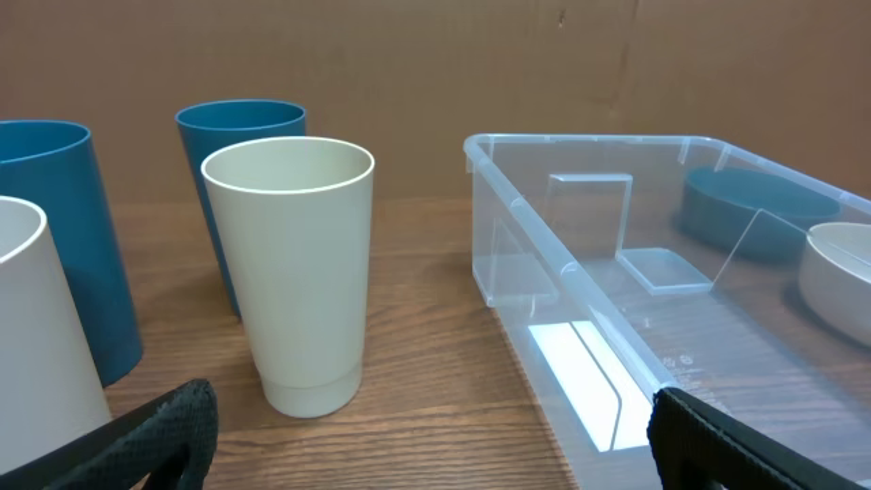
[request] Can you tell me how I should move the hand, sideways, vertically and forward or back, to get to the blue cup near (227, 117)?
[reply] left: 16.2 centimeters, then up: 1.2 centimeters, then forward: 27.9 centimeters
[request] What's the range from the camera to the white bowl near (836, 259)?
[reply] 33.7 centimeters
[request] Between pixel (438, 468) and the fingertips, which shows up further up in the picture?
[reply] the fingertips
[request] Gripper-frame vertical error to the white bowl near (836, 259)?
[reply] down: 8.5 centimeters
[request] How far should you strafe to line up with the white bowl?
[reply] right: 30.8 centimeters
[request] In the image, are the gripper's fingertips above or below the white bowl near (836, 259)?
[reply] below
